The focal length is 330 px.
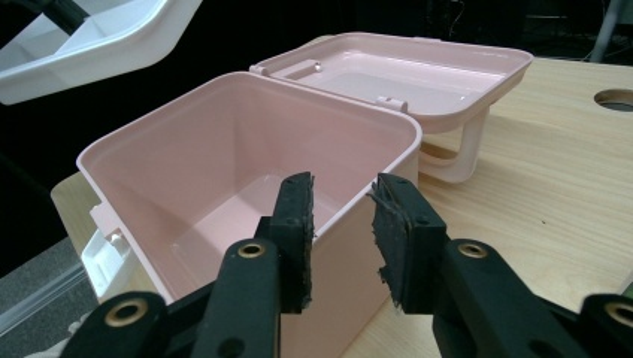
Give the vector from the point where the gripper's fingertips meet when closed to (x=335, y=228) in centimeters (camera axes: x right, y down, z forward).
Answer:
(-0.1, 1.2, 2.0)

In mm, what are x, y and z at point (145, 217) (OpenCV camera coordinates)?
(-155, 34, 294)

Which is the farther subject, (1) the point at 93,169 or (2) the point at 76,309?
(2) the point at 76,309

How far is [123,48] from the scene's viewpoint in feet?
0.805

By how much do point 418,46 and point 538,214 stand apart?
7.80 inches

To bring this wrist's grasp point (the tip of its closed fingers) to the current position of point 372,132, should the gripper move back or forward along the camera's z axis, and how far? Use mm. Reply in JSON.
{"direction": "forward", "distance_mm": 106}

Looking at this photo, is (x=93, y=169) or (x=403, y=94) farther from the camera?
(x=403, y=94)

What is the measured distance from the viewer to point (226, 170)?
1.126ft

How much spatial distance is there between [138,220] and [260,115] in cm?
14.5

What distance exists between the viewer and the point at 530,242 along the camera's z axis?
0.832 ft

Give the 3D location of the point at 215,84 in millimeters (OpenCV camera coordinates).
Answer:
(-92, -88, 299)

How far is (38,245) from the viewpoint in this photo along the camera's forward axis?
3.912 feet

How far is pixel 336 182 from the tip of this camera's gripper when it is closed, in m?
0.176

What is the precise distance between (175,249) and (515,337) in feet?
1.048

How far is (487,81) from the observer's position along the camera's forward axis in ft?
0.920

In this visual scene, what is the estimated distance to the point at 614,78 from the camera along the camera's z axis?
0.388m

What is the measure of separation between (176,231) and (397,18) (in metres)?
1.528

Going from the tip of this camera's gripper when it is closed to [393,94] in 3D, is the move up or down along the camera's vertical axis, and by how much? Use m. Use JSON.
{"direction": "up", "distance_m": 0.086}

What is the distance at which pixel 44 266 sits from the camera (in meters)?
1.206

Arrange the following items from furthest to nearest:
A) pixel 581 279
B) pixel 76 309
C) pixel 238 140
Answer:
1. pixel 76 309
2. pixel 238 140
3. pixel 581 279

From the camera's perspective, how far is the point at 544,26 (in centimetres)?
180.8

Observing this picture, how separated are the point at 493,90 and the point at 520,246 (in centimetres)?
12.3

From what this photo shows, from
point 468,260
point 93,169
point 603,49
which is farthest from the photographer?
point 603,49

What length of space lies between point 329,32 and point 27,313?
5.278 feet

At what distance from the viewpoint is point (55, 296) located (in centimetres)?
109.2

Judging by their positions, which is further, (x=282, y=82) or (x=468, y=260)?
(x=282, y=82)

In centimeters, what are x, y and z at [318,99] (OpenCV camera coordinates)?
(0.3, -6.0, 24.0)
